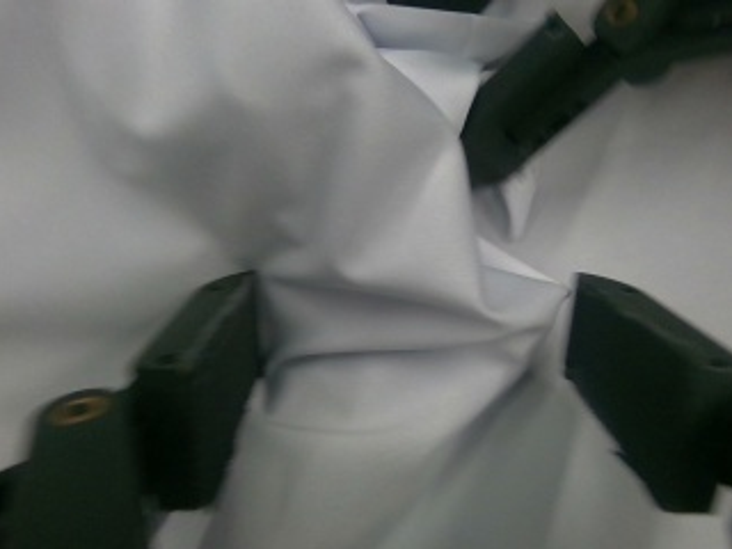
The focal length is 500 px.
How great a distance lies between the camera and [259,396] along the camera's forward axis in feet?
0.325

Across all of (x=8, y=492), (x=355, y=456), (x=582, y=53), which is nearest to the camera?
(x=8, y=492)

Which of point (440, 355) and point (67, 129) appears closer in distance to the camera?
point (440, 355)

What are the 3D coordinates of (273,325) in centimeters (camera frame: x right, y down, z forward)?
(-1.9, 1.1, 10.4)

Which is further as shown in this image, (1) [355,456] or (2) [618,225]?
(2) [618,225]

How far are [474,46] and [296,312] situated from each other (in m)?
0.102

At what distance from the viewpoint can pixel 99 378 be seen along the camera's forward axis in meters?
0.104

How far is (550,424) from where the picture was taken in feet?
0.301

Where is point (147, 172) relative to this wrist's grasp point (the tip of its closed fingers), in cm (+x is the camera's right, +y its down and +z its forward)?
(-6.3, -3.1, 0.5)

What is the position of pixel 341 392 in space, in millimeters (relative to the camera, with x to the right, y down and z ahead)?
(-5, 23, 96)

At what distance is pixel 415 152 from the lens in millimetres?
93

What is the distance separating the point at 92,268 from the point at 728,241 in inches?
6.11

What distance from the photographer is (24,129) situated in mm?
127

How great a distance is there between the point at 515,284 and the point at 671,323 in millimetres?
29

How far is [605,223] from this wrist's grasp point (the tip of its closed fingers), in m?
0.059

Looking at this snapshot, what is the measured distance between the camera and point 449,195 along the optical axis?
94mm

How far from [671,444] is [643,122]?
11.4cm

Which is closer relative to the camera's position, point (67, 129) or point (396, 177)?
point (396, 177)

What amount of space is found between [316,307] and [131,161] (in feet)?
0.193

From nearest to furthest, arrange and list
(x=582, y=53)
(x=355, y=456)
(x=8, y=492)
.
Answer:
1. (x=8, y=492)
2. (x=355, y=456)
3. (x=582, y=53)

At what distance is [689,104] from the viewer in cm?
15.2

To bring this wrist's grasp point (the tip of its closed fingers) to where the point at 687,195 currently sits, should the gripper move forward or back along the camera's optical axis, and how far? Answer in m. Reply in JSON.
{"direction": "forward", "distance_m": 0.022}

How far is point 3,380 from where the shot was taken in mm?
98

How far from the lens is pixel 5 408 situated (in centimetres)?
9.7

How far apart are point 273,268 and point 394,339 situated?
0.096 feet

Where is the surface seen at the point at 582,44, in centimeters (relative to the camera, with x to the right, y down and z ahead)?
(4.9, -5.2, 11.1)

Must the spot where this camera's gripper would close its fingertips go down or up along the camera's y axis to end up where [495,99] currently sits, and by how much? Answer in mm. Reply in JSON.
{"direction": "up", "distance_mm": 51}
